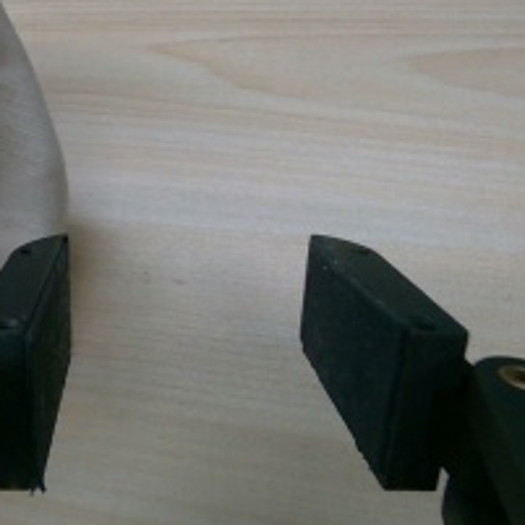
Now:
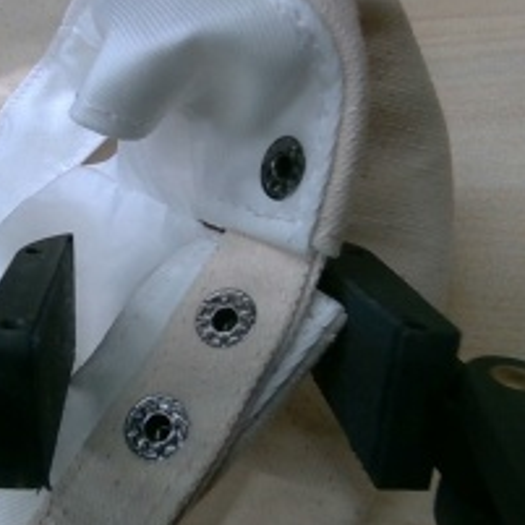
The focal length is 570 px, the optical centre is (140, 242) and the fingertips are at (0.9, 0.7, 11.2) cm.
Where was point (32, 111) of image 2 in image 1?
out of view
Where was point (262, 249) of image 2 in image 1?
out of view
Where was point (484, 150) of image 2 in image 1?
[118, 192]
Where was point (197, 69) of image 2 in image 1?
out of view
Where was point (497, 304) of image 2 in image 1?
[108, 307]
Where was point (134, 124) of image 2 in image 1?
out of view
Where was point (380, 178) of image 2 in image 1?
[7, 182]
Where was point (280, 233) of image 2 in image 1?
out of view
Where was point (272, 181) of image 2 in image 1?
out of view
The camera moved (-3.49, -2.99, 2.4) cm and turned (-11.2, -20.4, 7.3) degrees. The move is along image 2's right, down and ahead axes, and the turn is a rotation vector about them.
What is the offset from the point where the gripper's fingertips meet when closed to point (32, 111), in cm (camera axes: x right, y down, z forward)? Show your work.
Same point in image 1: out of view, so can't triangulate
Depth ≈ 18.6 cm
Right of the camera = (x - centre x) · depth / focal length = (32 - 140) · 18.6 / 570 = -3.5 cm
Down from the camera = (y - centre y) · depth / focal length = (111 - 242) · 18.6 / 570 = -4.3 cm
From the fingertips = (right, down, depth) - fingertips = (-3.5, -4.3, 18.6) - (0.9, 0.7, 11.2) = (-4.4, -5.0, 7.4) cm
Between the fingers? no
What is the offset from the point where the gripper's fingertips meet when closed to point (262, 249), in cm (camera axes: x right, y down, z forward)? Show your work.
Same point in image 1: out of view, so can't triangulate
Depth ≈ 9.4 cm
Right of the camera = (x - centre x) · depth / focal length = (262 - 140) · 9.4 / 570 = 2.0 cm
Down from the camera = (y - centre y) · depth / focal length = (249 - 242) · 9.4 / 570 = 0.1 cm
From the fingertips = (right, down, depth) - fingertips = (2.0, 0.1, 9.4) - (0.9, 0.7, 11.2) = (1.1, -0.6, -1.8) cm
Between the fingers? maybe
